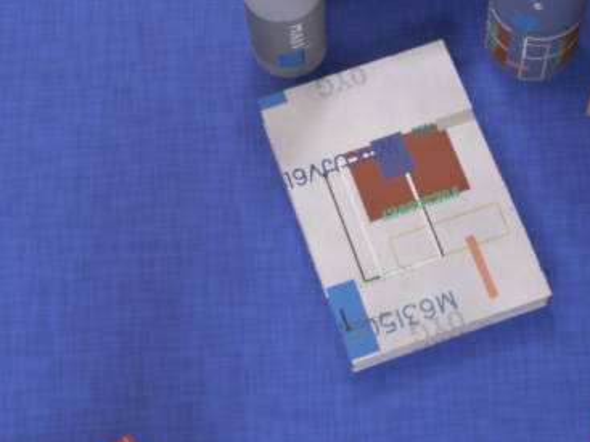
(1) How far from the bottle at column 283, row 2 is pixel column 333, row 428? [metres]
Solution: Roughly 0.270m in a straight line.
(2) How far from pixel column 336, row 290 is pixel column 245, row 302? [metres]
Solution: Roughly 0.064m in a straight line.
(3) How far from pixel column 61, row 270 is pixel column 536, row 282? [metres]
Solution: Roughly 0.309m in a straight line.
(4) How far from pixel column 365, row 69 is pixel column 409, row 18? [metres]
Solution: Roughly 0.063m in a straight line.
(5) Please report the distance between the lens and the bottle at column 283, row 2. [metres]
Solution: That's 0.883m.
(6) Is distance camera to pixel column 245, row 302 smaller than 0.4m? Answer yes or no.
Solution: no
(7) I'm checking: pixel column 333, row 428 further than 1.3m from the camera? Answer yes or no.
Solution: no
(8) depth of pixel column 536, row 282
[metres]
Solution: I'd estimate 0.883m.
